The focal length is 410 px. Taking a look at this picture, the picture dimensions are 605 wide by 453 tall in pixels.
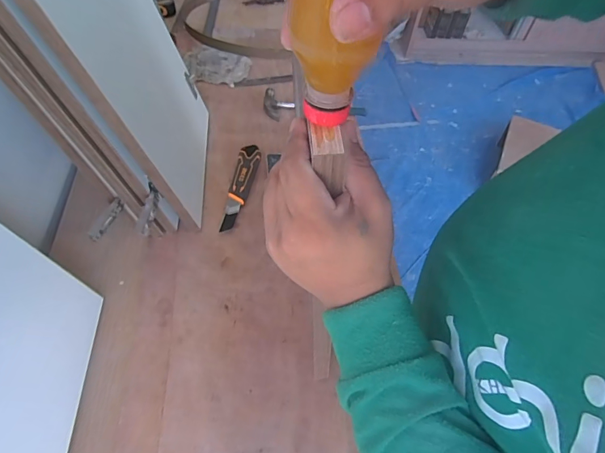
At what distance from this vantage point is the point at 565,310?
0.677 ft

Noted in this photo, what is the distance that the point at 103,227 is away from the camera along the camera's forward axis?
64.9cm

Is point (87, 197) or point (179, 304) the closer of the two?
point (179, 304)

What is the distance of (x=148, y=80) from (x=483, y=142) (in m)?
1.652

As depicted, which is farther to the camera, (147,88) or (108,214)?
(147,88)

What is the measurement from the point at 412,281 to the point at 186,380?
3.254 ft

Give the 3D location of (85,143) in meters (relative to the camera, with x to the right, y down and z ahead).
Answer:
(-0.304, -0.117, 0.573)

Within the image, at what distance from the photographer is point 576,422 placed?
18.1cm

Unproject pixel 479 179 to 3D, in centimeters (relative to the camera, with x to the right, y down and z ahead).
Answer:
(77.8, -20.7, 177.8)

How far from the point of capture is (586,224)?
21.0 cm

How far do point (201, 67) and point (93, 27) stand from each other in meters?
0.348

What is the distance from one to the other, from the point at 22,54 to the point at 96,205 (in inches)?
13.56

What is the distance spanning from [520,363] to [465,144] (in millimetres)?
1930

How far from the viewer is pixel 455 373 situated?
0.285 m

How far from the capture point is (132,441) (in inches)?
21.68

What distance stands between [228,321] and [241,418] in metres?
0.149

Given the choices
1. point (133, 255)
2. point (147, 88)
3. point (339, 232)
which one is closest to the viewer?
point (339, 232)

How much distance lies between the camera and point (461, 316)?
281mm

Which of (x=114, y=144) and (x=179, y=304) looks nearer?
(x=114, y=144)

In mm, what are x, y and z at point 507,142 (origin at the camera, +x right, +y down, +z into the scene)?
(867, -355, 1711)

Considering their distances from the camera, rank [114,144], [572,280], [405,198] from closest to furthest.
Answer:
[572,280] → [114,144] → [405,198]

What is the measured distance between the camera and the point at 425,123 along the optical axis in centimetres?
193.2

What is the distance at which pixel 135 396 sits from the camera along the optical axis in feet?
1.939
